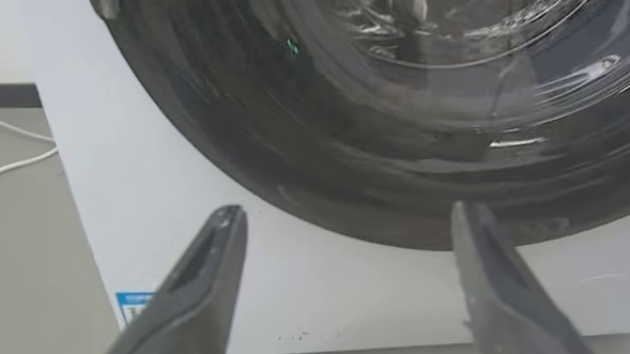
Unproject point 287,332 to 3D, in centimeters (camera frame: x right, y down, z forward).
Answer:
(-2.9, 16.4, 55.7)

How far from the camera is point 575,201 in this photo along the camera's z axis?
0.405 meters

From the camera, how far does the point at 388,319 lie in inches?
21.74

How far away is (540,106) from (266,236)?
25.2cm

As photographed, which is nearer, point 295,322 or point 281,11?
point 281,11

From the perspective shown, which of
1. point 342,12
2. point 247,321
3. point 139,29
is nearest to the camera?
point 139,29

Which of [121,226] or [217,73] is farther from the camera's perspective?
[121,226]

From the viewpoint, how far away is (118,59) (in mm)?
356

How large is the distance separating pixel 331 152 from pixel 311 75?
0.059 m

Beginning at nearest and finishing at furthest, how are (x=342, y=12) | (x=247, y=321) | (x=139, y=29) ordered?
(x=139, y=29)
(x=342, y=12)
(x=247, y=321)

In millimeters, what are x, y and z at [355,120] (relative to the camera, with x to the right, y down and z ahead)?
(31, -42, 391)

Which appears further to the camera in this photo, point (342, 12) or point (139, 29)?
point (342, 12)

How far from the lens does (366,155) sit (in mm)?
398

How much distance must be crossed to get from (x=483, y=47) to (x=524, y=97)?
52 mm

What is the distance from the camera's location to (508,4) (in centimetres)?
39.7

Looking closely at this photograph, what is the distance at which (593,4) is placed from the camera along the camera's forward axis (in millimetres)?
385

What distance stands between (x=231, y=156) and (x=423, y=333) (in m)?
0.328

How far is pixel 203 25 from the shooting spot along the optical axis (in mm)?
323

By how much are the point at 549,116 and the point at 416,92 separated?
0.343ft

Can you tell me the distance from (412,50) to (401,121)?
0.058 metres

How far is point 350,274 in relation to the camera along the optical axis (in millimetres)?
504

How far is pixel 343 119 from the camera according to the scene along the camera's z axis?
0.387 m

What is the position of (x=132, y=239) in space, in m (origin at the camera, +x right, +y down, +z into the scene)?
(-0.154, 0.053, 0.460)
